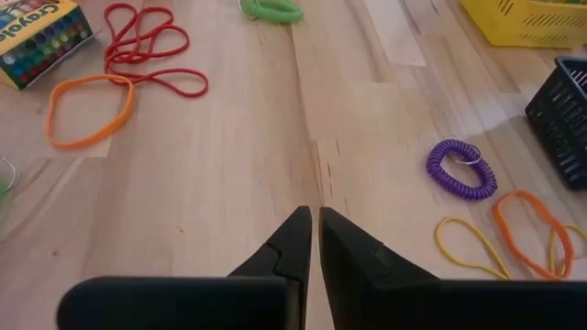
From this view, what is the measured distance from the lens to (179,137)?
0.683 feet

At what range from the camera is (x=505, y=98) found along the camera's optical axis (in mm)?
291

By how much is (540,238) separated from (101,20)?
390 mm

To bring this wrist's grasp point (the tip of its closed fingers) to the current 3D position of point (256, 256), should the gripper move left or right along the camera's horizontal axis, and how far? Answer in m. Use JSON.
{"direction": "left", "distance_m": 0.018}

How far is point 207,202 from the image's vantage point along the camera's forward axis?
7.40 inches

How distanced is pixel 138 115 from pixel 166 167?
0.049 metres

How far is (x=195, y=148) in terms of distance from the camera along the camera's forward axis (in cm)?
20.6

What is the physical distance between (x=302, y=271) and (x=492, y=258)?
0.195 m

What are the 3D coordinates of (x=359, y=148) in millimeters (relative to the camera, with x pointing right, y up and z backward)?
(53, 13, -229)

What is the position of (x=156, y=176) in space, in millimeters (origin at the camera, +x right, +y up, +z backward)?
(-87, -6, -191)

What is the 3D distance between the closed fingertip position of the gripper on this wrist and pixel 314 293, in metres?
0.082

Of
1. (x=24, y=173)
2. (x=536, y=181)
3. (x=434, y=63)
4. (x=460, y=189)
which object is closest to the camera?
(x=24, y=173)

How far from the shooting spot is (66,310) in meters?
0.034

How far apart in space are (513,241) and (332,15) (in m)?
0.264

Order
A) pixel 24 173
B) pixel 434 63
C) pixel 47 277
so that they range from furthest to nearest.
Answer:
pixel 434 63, pixel 24 173, pixel 47 277

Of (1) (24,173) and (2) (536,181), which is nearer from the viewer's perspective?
(1) (24,173)

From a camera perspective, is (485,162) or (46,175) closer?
(46,175)

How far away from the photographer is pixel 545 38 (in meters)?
0.334

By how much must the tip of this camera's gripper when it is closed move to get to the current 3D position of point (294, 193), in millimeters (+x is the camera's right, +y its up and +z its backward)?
(-8, 0, -92)

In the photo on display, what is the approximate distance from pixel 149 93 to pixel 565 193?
0.339 m

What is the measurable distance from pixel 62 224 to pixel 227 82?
14.8cm

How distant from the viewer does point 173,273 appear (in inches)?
6.45

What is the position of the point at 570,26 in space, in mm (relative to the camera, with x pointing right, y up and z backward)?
(304, 153, -322)

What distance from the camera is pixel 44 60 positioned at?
0.692 feet

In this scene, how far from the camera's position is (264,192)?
0.198 metres

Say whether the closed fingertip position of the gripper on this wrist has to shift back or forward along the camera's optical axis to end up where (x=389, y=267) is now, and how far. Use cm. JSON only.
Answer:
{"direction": "back", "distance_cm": 4.6}

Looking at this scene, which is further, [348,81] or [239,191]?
[348,81]
